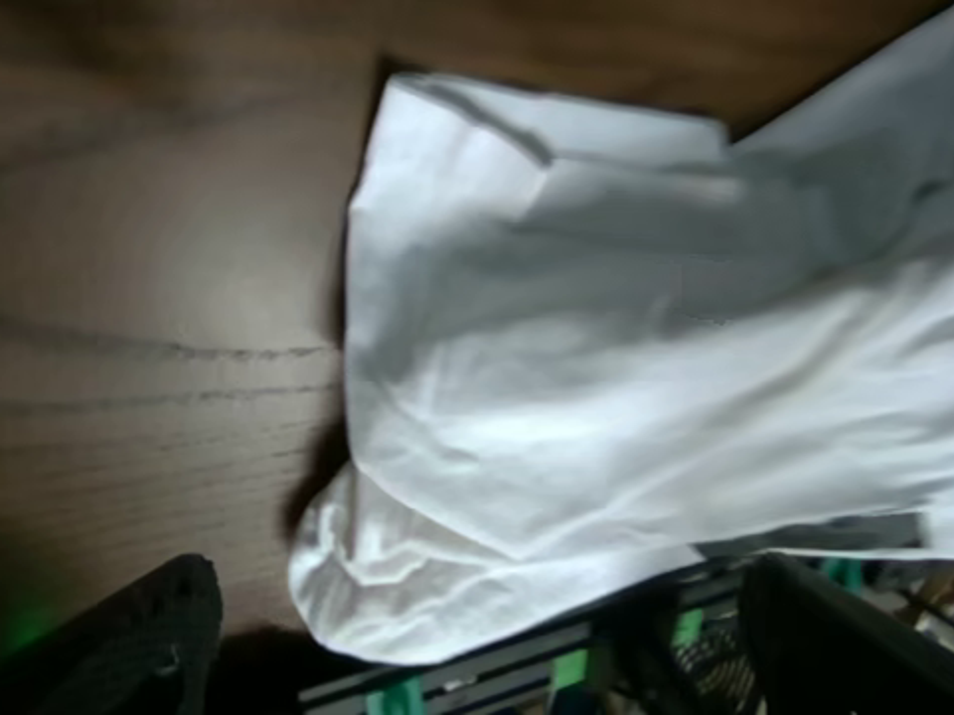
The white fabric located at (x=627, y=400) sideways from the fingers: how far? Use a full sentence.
In the left-right direction, the white fabric located at (x=627, y=400) is displaced from the claw by 0.041 meters right.

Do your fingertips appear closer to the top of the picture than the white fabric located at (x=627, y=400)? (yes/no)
No.

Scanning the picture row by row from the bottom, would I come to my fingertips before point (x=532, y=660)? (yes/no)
No.

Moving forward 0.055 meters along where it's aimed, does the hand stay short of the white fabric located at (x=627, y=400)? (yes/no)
Yes.

